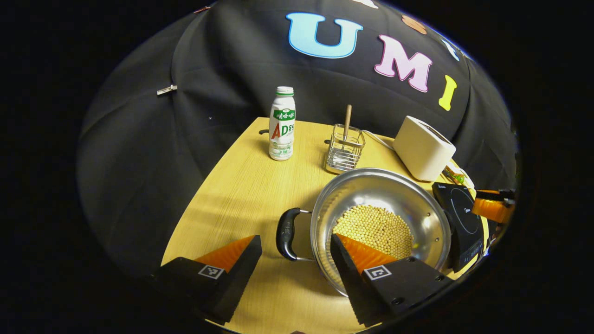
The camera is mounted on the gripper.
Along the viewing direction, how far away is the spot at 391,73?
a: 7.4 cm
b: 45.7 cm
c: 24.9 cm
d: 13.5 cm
b
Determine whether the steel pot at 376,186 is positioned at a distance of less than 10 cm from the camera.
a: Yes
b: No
b
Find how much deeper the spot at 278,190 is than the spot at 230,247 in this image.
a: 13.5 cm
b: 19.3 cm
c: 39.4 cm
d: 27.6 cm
b
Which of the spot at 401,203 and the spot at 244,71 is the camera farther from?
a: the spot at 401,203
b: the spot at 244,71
b
